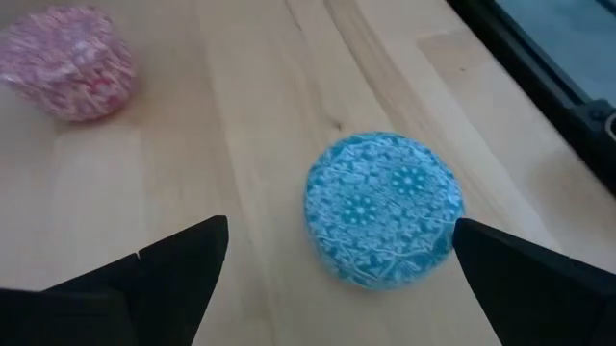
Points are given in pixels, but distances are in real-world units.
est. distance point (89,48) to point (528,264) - 0.208 metres.
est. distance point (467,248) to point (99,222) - 0.169 metres.
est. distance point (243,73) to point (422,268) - 0.164 metres.
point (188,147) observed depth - 0.179 metres.
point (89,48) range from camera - 0.160 metres.
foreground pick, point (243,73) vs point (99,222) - Point (99,222).
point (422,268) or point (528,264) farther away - Point (422,268).
